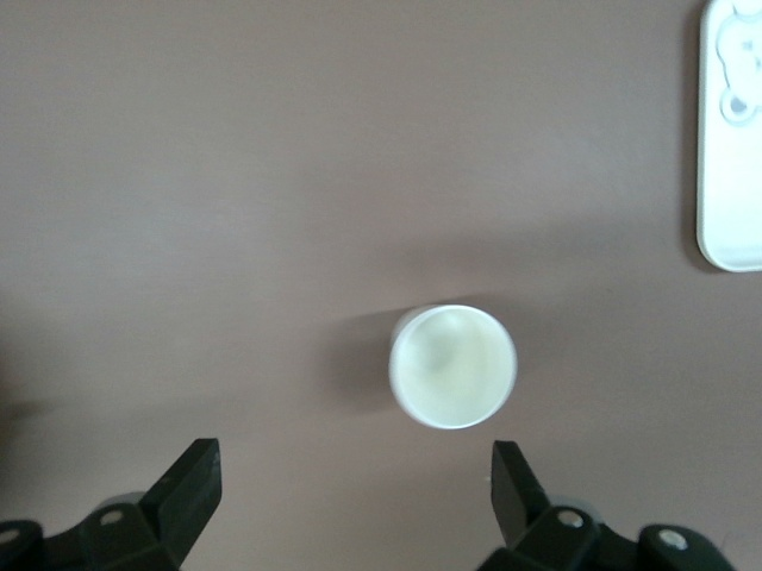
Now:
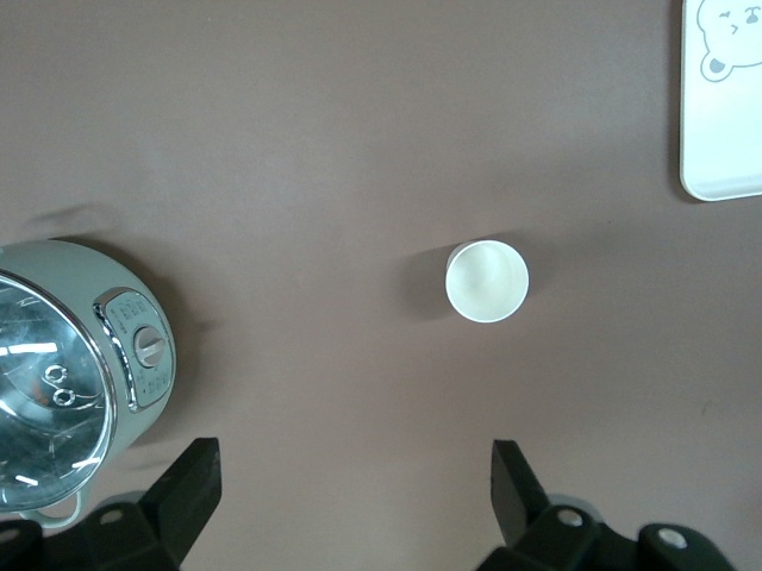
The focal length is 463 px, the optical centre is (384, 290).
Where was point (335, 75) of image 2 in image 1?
[254, 65]
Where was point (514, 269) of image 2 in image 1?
[492, 348]
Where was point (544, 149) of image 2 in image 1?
[530, 189]
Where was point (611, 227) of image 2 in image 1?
[612, 297]
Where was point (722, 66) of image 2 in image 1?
[743, 106]
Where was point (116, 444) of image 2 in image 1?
out of view
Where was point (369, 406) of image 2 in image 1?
[274, 536]
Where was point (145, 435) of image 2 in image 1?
out of view
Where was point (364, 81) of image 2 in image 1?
[295, 77]
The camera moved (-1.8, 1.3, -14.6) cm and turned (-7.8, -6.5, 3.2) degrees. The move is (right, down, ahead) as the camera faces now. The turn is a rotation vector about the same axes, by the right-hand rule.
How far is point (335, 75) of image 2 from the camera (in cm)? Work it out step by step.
In image 1: (254, 65)
Lens distortion: small
Without the rotation = (254, 65) rotated by (7.8, 6.5, -3.2) degrees = (287, -4)
Shift in y = -4 - 75 = -79 px
Pixels from centre = -4 - 290 = -294 px
Depth = (focal length * move down - pixels from centre * move ahead) / shift = (463 * 1.3 - (-294) * (-14.6)) / (-79) = (601.9 - 4292.4) / (-79) = -3690.5 / (-79) = 46.7 cm
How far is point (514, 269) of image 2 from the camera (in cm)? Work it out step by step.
In image 1: (492, 348)
Lens distortion: small
Without the rotation = (492, 348) rotated by (7.8, 6.5, -3.2) degrees = (550, 278)
Shift in x = 550 - 514 = 36 px
Pixels from centre = 550 - 384 = 166 px
Depth = (focal length * move right - pixels from centre * move ahead) / shift = (463 * (-1.8) - 166 * (-14.6)) / 36 = (-833.4 - (-2423.6)) / 36 = 1590.2 / 36 = 44.2 cm
